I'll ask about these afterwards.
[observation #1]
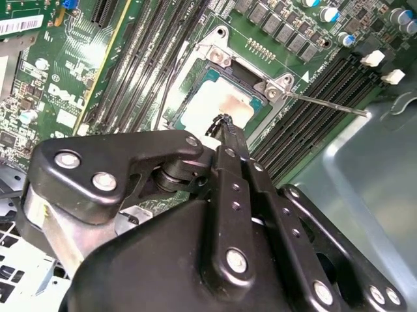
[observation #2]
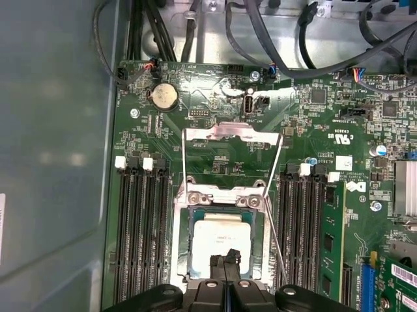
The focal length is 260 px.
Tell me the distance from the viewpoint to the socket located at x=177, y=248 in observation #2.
~7.9 in.
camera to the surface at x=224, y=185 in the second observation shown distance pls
~8.0 in.
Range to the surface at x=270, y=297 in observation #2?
~3.9 in.
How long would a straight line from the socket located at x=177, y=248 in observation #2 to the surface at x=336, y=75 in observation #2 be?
~7.4 in.
